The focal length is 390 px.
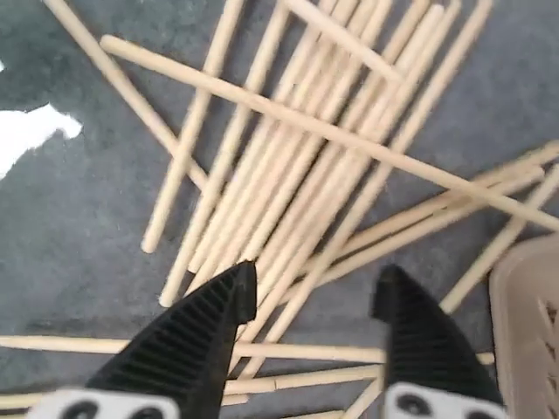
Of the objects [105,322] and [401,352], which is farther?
[105,322]

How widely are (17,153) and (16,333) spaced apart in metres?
0.08

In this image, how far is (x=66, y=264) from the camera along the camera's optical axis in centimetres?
16.8

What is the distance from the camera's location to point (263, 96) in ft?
0.53

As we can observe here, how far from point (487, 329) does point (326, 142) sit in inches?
4.86

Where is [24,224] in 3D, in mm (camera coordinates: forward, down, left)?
(162, 6, 108)

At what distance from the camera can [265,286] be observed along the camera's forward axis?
0.17 m

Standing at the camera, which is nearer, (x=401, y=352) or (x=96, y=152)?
(x=401, y=352)

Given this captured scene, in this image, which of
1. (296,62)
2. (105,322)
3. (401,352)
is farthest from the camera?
(105,322)

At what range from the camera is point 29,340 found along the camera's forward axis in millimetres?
166

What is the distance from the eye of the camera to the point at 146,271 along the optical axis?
17.2cm

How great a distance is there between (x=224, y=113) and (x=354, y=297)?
101 millimetres

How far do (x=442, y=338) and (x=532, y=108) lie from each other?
0.13 m

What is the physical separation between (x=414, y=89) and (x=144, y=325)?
6.12 inches

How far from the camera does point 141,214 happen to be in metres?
0.17

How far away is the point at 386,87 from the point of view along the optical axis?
6.30 inches

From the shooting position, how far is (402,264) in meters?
0.18

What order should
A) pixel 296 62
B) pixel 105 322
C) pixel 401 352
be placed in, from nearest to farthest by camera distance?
pixel 401 352, pixel 296 62, pixel 105 322

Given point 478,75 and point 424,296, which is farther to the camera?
point 478,75

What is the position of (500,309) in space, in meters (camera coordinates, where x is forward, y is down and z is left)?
(0.182, 0.046, -0.098)

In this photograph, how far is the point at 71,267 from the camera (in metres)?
0.17

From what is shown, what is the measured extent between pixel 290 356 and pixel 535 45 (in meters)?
0.17

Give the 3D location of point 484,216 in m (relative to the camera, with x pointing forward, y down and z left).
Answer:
(0.180, 0.003, -0.089)
